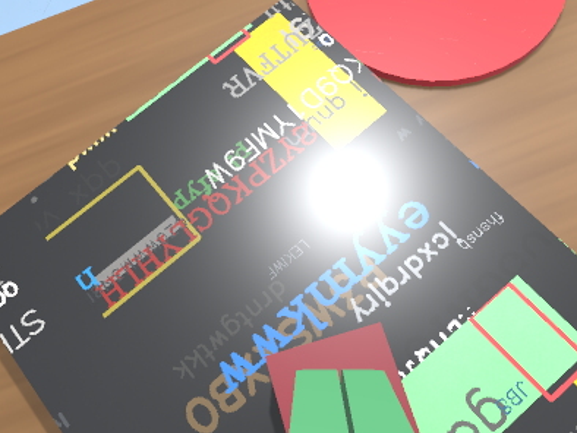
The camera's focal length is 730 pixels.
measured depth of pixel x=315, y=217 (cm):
21
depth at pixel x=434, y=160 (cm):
21
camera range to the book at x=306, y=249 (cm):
21
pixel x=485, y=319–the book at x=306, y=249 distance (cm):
5
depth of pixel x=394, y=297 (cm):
20
